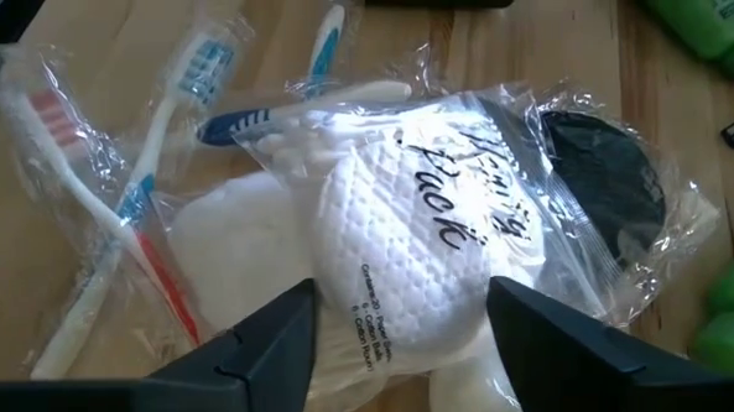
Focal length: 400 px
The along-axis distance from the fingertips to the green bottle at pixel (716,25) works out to 0.11 metres.
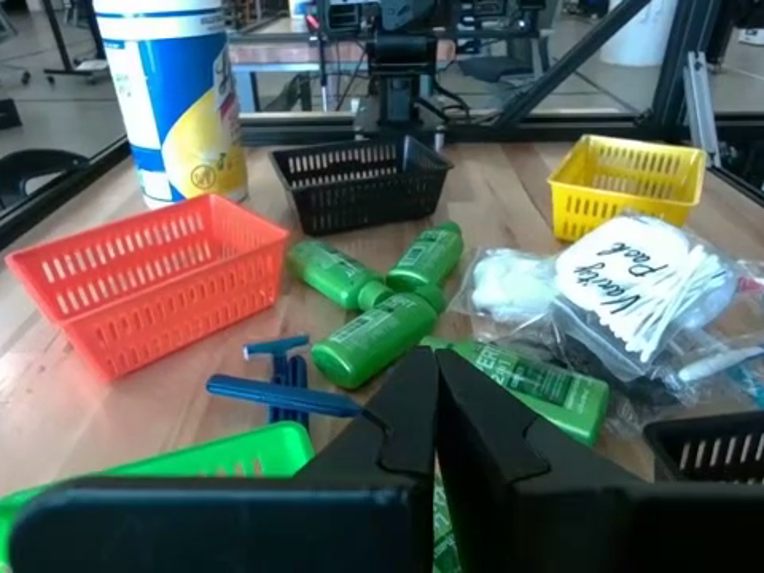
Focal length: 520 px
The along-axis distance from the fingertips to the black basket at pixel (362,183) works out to 0.37 metres.
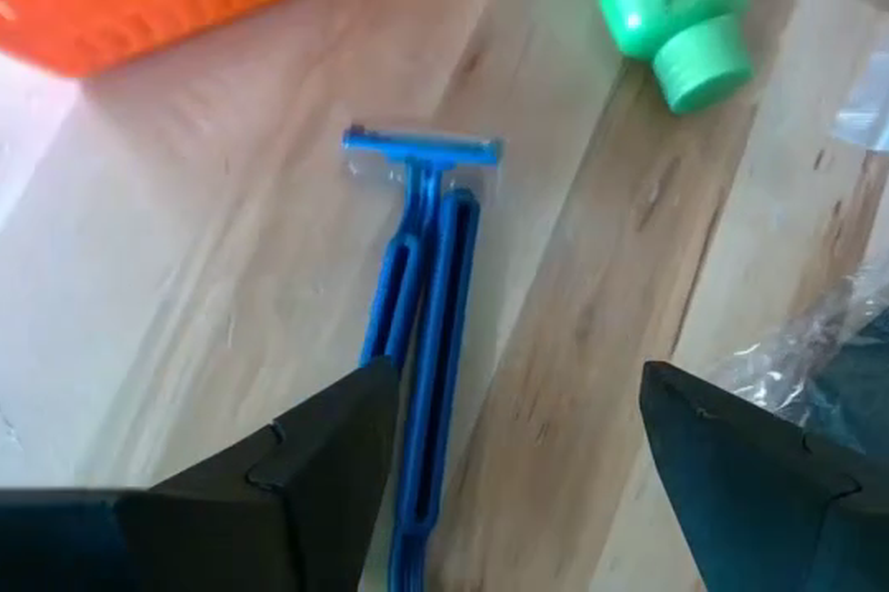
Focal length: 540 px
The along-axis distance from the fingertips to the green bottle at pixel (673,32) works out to 0.06 metres.
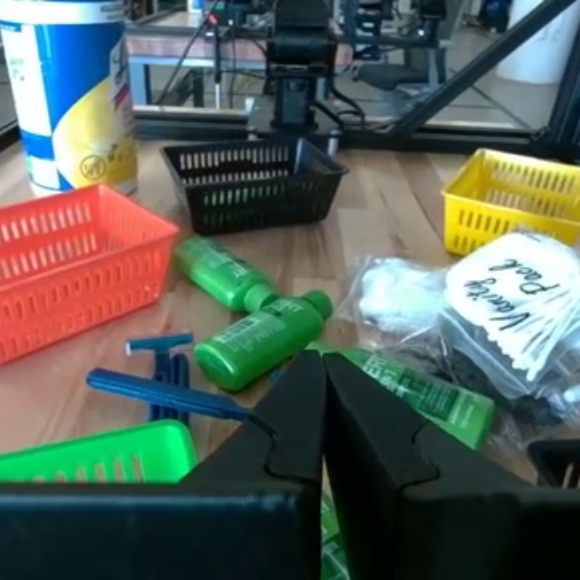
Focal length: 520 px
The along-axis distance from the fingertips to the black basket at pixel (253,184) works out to 0.36 metres.
